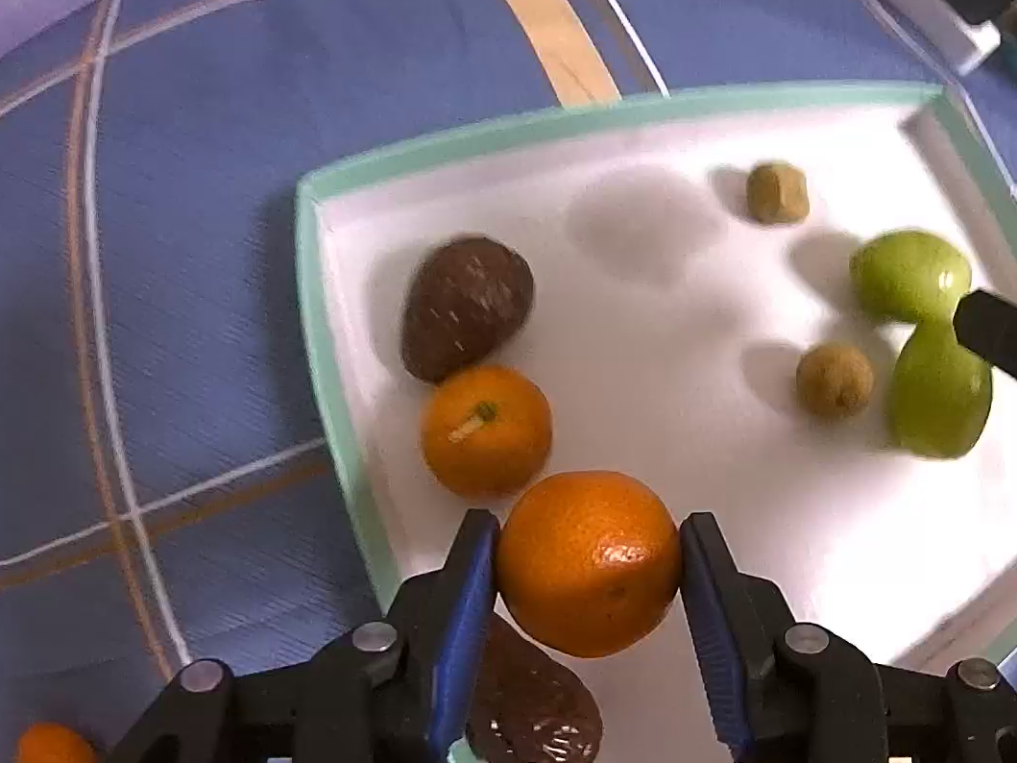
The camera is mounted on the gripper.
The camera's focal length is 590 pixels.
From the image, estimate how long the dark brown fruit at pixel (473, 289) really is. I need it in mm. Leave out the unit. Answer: 44
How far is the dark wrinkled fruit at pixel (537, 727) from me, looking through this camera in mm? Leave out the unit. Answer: 126
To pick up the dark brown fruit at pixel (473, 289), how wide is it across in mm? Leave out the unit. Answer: 31
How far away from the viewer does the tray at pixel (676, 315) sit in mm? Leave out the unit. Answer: 194
